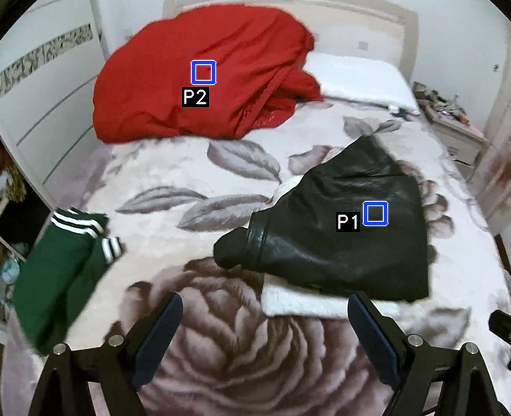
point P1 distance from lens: 26.5 cm
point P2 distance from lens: 57.5 cm
